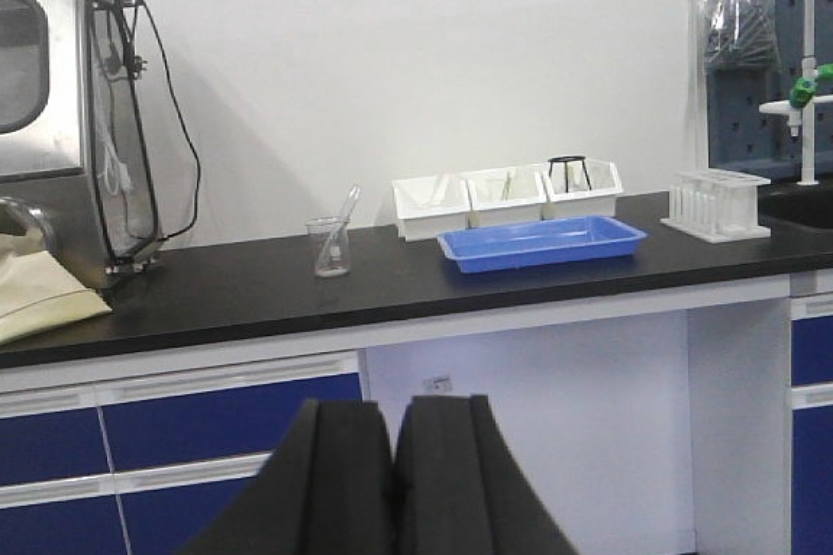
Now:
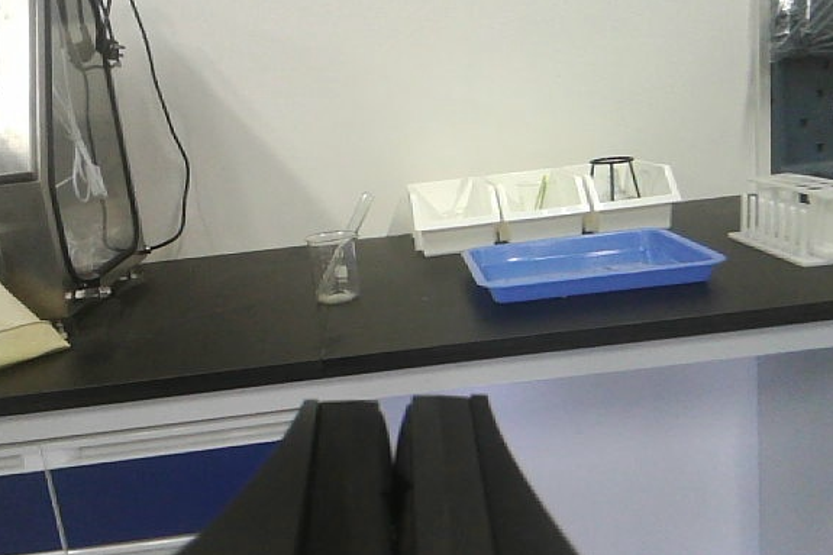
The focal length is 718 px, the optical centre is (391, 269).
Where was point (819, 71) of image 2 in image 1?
[748, 81]
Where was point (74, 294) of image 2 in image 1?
[113, 269]
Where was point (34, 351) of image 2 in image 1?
[83, 313]
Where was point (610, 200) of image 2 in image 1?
[564, 192]
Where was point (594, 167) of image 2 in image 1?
[552, 165]
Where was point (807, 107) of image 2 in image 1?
[738, 113]
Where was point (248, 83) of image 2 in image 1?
[252, 92]
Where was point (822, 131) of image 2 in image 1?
[751, 133]
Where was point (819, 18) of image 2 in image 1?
[745, 36]
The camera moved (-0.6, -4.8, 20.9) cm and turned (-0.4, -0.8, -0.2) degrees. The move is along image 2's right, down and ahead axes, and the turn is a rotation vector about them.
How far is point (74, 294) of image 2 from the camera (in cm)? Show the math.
In image 1: (113, 269)
Lens distortion: small
With the camera's turn undone = (113, 269) rotated by (0.4, 0.8, 0.2) degrees = (124, 263)
Disparity in x = 124 - 74 = 50 px
Pixels from centre = 124 - 391 = -267 px
Depth = (focal length * move right - pixels from centre * move ahead) / disparity = (718 * (-0.6) - (-267) * 20.9) / 50 = (-430.8 - (-5580.3)) / 50 = 5149.5 / 50 = 103.0 cm
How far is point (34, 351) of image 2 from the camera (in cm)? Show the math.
In image 1: (83, 313)
Lens distortion: small
With the camera's turn undone = (83, 313) rotated by (0.4, 0.8, 0.2) degrees = (95, 307)
Disparity in x = 95 - 34 = 61 px
Pixels from centre = 95 - 391 = -296 px
Depth = (focal length * move right - pixels from centre * move ahead) / disparity = (718 * (-0.6) - (-296) * 20.9) / 61 = (-430.8 - (-6186.4)) / 61 = 5755.6 / 61 = 94.4 cm
